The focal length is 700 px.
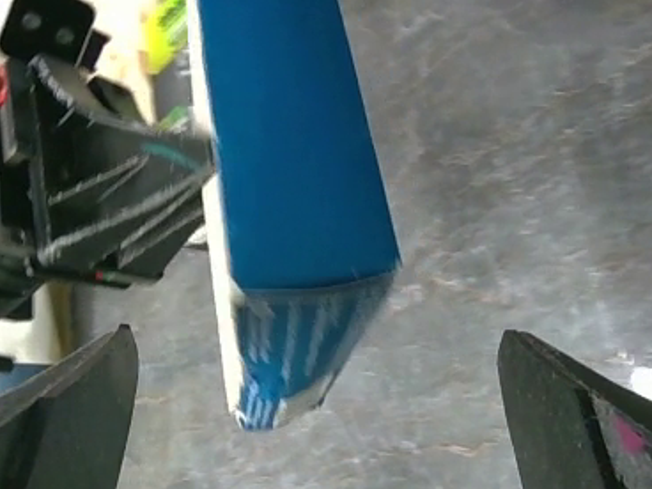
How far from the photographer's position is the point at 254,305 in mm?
134

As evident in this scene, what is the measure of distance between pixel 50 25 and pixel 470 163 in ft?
0.72

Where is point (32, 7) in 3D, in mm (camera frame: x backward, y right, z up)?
(-328, -139, 112)

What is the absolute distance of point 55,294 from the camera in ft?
2.27

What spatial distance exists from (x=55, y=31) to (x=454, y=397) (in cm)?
27.1

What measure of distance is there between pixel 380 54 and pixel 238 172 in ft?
0.98

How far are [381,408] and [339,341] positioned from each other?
248mm

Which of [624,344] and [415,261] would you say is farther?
[415,261]

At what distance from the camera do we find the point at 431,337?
1.216 feet

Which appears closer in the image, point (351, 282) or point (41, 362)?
point (351, 282)

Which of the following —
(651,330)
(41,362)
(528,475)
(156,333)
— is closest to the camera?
(528,475)

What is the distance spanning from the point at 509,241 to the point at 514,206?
0.02 meters

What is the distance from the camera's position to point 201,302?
53.6 cm

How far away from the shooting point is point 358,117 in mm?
147

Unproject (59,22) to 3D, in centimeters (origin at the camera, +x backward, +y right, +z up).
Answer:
(-33.8, -13.0, 10.9)

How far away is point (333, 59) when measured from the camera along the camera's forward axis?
152 millimetres

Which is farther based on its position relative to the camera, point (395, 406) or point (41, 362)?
point (41, 362)

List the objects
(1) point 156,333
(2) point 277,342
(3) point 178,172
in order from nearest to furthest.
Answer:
(2) point 277,342 < (3) point 178,172 < (1) point 156,333

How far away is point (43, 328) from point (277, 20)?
57.6cm

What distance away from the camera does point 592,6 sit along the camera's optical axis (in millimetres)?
318

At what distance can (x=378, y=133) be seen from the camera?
41.2 cm

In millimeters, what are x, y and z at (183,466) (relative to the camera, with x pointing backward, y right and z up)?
(-537, -111, -173)

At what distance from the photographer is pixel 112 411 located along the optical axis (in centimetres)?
13.0
